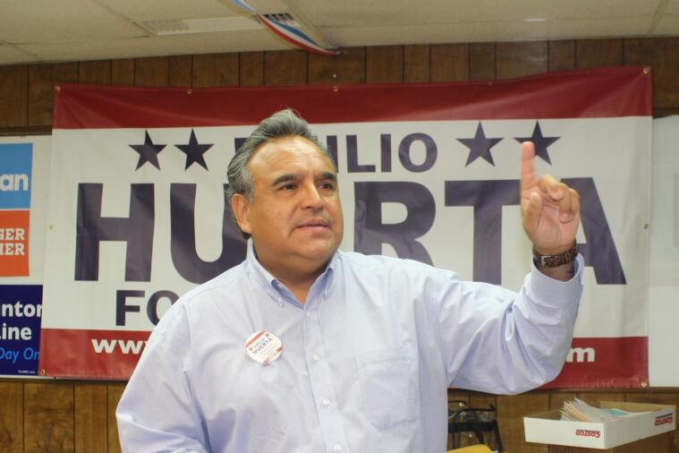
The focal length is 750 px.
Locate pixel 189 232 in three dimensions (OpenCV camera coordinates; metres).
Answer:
(-0.69, 0.03, 3.52)

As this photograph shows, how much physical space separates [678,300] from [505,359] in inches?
78.3

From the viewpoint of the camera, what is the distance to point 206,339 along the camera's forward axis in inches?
61.2

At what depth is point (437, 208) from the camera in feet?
10.9

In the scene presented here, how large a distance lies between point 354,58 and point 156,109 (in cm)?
97

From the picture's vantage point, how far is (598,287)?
3160 millimetres

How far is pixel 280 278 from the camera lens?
5.41 feet

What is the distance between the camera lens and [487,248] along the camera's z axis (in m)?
3.27

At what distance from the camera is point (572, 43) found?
3326 millimetres

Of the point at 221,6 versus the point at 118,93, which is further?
the point at 118,93

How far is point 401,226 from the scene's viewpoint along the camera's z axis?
335 cm

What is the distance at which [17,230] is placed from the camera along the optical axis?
3.76m

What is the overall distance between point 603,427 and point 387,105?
5.60 ft

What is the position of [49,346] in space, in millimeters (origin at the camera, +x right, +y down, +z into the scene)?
(-1364, 568, 3601)

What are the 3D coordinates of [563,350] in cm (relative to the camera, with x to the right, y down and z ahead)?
(43, 24, 139)

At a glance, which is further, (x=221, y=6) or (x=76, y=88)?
(x=76, y=88)

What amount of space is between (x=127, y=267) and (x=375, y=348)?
90.6 inches

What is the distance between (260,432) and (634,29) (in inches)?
99.5

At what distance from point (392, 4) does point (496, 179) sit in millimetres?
883

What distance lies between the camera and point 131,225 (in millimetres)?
3582

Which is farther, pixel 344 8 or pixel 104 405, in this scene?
pixel 104 405
